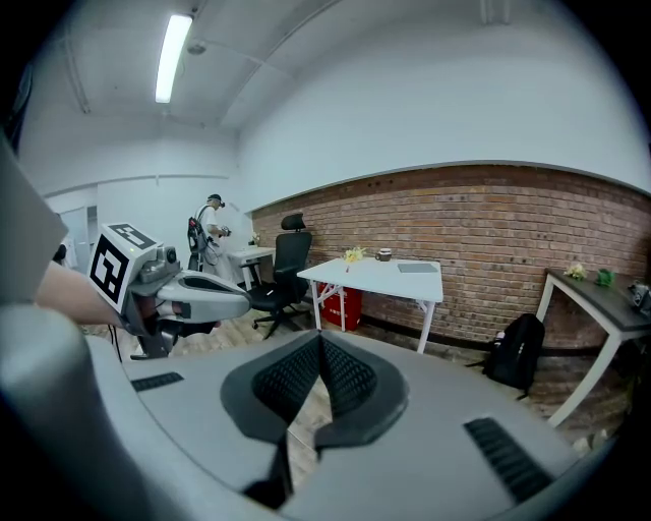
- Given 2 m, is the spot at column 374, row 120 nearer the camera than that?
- yep
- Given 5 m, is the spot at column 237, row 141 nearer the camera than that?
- yep
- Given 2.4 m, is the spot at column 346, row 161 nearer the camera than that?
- yep
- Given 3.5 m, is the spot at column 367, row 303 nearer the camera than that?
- yep
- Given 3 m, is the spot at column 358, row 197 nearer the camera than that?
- yep
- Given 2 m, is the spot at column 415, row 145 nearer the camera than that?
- yep
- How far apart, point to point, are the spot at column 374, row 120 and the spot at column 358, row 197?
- About 0.69 m, straight-line.
